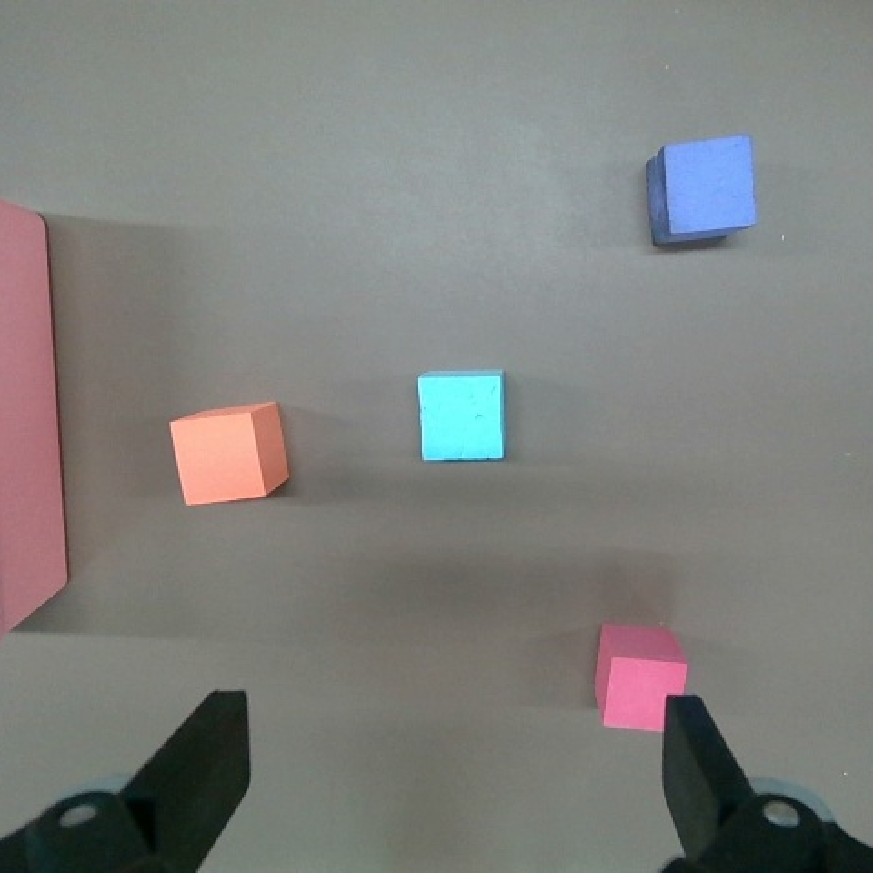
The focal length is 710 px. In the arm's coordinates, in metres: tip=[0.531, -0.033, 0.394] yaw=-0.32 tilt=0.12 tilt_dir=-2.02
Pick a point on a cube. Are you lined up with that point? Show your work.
Cube: pixel (230, 450)
Spot straight below the gripper: (496, 434)
Error right in the image ≈ -0.191 m
Error up in the image ≈ -0.006 m
Image right, in the arm's axes = (cos(yaw), sin(yaw)) = (cos(-0.32), sin(-0.32)) = (0.949, -0.315)
Image up, in the arm's axes = (-sin(yaw), cos(yaw)) = (0.315, 0.949)
Move = error right * image right + error up * image up = -0.191 * (0.949, -0.315) + (-0.006) * (0.315, 0.949) = (-0.183, 0.054) m
Target = tip + move = (0.531, -0.033) + (-0.183, 0.054) = (0.348, 0.021) m
Distance to move = sqrt((-0.183)^2 + 0.054^2) = 0.191 m
Lined up (within 0.02 m)? 0.191 >= 0.02, so no
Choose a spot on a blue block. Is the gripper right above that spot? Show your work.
Blue block: pixel (464, 428)
Spot straight below the gripper: (496, 434)
Error right in the image ≈ -0.023 m
Error up in the image ≈ 0.005 m
Image right, in the arm's axes = (cos(yaw), sin(yaw)) = (cos(-0.32), sin(-0.32)) = (0.949, -0.315)
Image up, in the arm's axes = (-sin(yaw), cos(yaw)) = (0.315, 0.949)
Move = error right * image right + error up * image up = -0.023 * (0.949, -0.315) + 0.005 * (0.315, 0.949) = (-0.020, 0.012) m
Target = tip + move = (0.531, -0.033) + (-0.020, 0.012) = (0.511, -0.021) m
Distance to move = sqrt((-0.020)^2 + 0.012^2) = 0.023 m
Lined up (within 0.02 m)? 0.023 >= 0.02, so no
